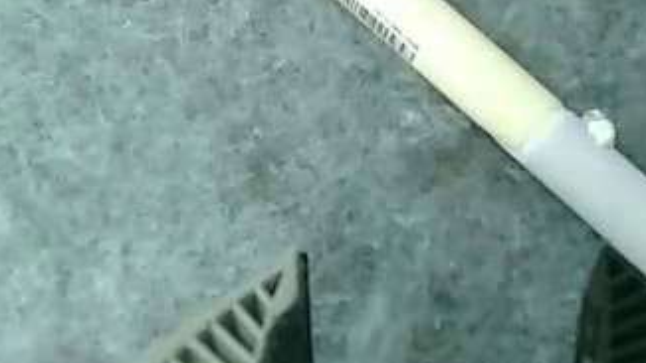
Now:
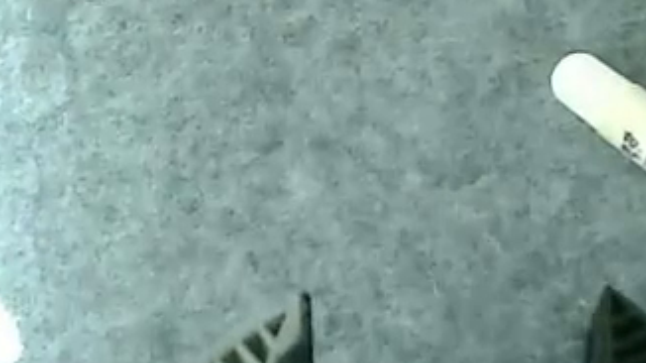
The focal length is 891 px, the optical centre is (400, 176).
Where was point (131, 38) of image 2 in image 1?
out of view
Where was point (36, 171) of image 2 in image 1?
out of view
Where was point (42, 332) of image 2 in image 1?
out of view
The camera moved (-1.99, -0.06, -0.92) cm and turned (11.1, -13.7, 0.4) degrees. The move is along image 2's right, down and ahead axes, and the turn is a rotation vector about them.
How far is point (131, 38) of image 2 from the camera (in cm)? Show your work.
In image 1: out of view, so can't triangulate
Depth by eye ≈ 21.7 cm
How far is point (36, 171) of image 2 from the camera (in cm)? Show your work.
In image 1: out of view, so can't triangulate
Depth by eye ≈ 21.3 cm
